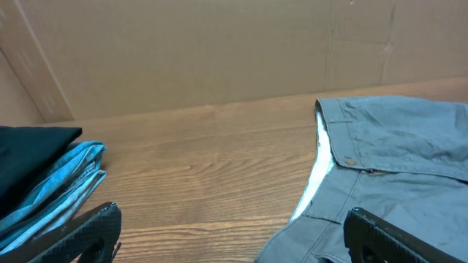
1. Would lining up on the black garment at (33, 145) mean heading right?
no
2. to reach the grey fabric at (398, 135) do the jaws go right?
yes
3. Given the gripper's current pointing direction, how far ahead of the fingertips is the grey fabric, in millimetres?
280 mm or so.
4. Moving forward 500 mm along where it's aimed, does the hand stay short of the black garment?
no
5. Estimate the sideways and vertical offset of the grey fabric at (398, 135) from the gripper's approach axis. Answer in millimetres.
To line the gripper up with the grey fabric at (398, 135) in its own frame, it should move 273 mm right and 105 mm down.
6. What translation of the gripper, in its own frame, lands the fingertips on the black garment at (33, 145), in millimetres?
Shift 278 mm left, 87 mm down and 211 mm forward.
